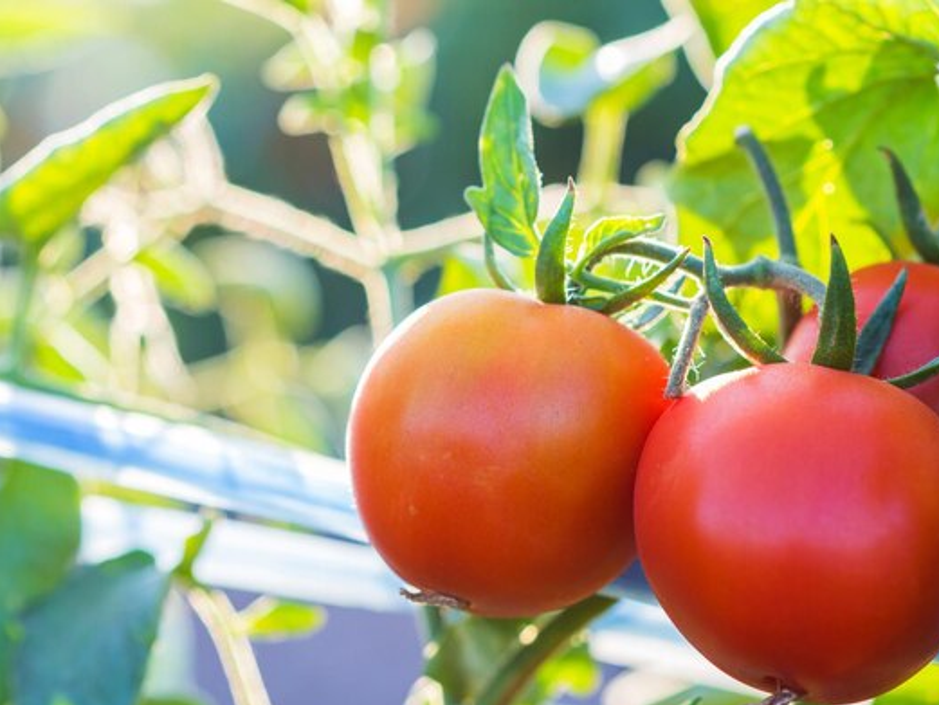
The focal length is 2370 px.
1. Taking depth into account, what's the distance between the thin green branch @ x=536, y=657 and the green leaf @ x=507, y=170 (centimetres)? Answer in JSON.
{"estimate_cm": 12.2}
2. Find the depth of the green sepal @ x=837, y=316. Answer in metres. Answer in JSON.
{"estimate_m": 0.447}
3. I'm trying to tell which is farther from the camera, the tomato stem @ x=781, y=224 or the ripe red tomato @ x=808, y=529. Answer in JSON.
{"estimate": "tomato stem"}
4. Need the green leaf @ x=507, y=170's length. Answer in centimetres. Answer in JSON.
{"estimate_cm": 3.8}
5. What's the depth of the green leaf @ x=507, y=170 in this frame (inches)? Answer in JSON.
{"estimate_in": 19.2}
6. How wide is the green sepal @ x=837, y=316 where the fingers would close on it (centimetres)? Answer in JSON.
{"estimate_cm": 0.7}
